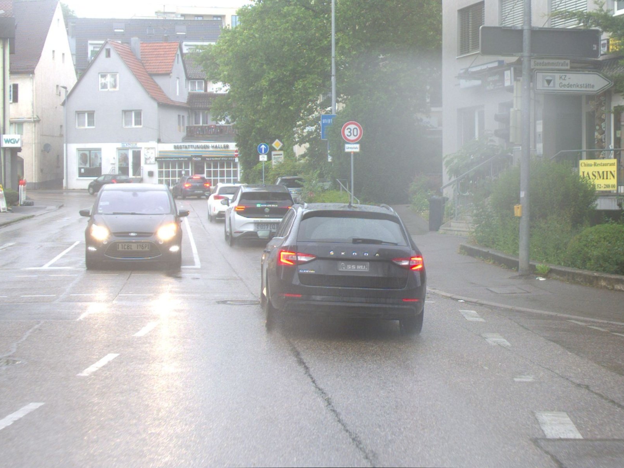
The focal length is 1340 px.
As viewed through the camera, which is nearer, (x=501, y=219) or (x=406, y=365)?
(x=406, y=365)

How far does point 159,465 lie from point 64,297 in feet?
37.4

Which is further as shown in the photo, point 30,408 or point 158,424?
point 30,408

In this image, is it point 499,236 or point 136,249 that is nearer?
point 136,249

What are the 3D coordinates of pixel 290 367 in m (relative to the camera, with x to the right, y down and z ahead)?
(-0.19, 1.20, 12.05)

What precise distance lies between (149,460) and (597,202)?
68.2ft

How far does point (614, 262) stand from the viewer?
2204 cm

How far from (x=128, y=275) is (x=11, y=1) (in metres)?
53.7

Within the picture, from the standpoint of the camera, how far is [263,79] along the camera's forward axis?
52.1 m

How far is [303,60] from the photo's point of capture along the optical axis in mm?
50293

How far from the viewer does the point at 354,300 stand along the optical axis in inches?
547

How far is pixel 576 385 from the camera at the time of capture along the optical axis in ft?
38.3

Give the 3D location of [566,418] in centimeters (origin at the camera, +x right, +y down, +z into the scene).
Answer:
(188, 136, 986)

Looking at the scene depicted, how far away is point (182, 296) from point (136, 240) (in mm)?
5876

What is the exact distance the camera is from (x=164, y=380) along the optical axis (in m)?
11.2

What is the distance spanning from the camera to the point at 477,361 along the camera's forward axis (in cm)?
1316

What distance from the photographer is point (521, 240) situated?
25624 mm

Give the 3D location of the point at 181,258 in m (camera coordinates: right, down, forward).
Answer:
(-2.43, 0.46, 24.93)

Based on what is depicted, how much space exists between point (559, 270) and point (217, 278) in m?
5.83

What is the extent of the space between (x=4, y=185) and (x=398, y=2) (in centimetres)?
2336

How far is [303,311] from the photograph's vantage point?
13953 millimetres

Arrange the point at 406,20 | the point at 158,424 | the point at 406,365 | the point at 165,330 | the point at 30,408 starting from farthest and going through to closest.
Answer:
the point at 406,20, the point at 165,330, the point at 406,365, the point at 30,408, the point at 158,424

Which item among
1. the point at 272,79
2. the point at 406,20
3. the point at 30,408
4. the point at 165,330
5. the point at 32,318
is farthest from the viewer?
the point at 406,20
